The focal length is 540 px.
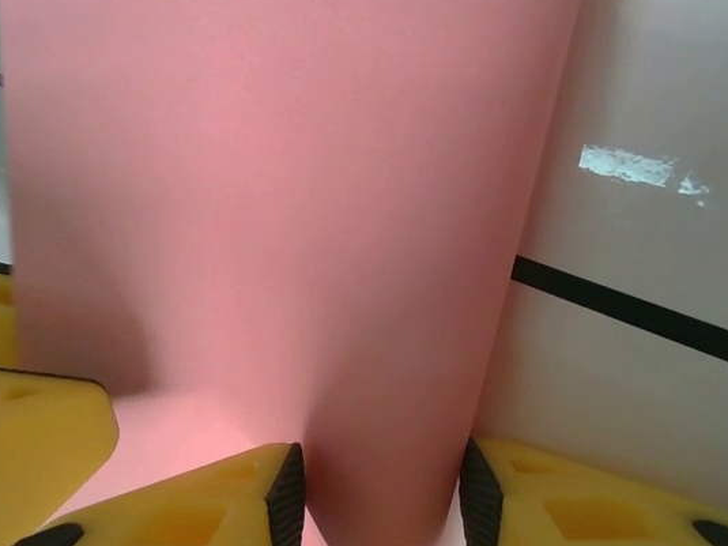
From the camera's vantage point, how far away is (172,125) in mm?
105

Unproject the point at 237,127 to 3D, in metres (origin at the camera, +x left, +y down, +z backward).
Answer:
(0.023, -0.026, -0.097)

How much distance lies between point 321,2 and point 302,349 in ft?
0.193

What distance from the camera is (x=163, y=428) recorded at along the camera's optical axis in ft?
0.414

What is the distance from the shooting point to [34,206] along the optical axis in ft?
0.427

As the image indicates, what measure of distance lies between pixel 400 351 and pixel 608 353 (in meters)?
0.032

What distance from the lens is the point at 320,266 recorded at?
0.094 m

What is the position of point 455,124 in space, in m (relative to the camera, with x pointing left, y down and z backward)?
(-0.013, -0.021, -0.077)

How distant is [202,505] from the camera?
0.231 ft

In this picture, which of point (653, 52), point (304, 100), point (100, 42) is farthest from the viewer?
point (100, 42)

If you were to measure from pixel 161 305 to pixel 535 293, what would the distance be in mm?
79

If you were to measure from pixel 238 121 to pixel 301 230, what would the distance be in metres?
0.023

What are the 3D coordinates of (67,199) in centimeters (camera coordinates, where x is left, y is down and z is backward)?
(6.9, -1.7, -12.5)

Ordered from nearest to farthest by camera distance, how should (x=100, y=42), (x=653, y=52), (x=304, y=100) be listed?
(x=653, y=52) → (x=304, y=100) → (x=100, y=42)

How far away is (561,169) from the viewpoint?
0.254 feet

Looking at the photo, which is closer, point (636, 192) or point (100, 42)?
point (636, 192)

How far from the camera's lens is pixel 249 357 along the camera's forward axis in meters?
0.109

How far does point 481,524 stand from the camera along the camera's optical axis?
8.1 centimetres

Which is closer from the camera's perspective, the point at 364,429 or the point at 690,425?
the point at 690,425

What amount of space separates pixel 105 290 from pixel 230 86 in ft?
0.189

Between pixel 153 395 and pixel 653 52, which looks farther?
pixel 153 395

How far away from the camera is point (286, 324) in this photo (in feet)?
0.332

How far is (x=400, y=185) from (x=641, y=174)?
0.034 metres
